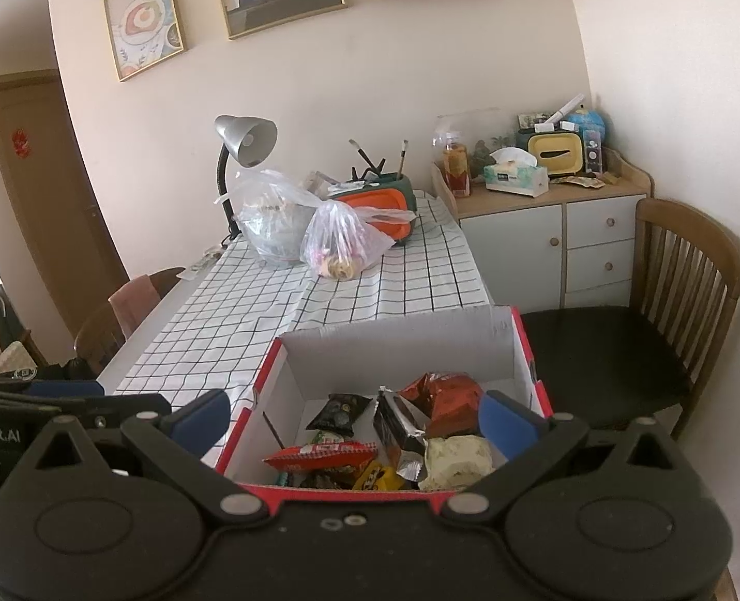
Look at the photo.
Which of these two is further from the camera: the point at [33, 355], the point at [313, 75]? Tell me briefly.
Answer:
the point at [33, 355]
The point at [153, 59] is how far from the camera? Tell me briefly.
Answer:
95.7 cm or so.
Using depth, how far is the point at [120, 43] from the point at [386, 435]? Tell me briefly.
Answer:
Roughly 146.5 cm in a straight line.
